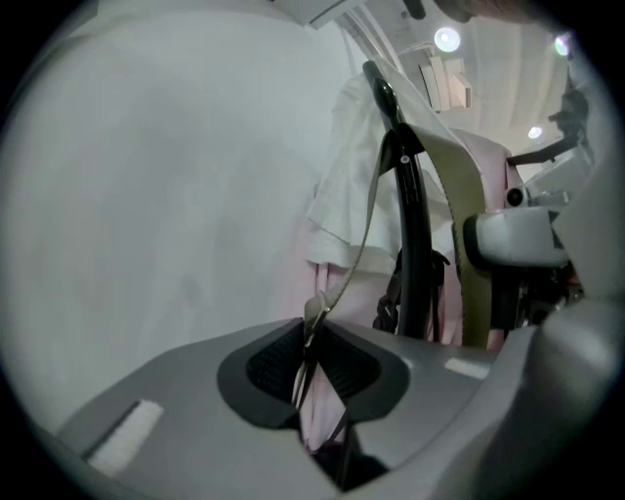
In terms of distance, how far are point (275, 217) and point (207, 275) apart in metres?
0.146

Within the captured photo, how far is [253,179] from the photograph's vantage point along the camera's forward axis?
23.4cm

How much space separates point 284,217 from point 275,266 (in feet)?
0.284

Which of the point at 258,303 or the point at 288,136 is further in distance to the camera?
the point at 288,136

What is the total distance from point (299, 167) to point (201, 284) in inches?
10.69

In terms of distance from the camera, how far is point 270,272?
0.233 metres

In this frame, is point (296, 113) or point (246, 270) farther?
point (296, 113)

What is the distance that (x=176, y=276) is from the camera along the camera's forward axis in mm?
175

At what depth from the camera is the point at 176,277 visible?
0.174 m

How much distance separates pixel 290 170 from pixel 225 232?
16.9cm

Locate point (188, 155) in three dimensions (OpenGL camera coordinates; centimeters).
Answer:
(-21.6, 16.5, -18.7)

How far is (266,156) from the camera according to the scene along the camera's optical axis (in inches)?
9.68

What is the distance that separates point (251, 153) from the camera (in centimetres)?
23.1

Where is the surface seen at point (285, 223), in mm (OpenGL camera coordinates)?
(-47, 46, -253)

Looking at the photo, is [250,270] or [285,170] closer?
[250,270]

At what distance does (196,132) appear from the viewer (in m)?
0.190

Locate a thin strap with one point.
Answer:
(369, 217)

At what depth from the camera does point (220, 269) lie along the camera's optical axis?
0.655 feet
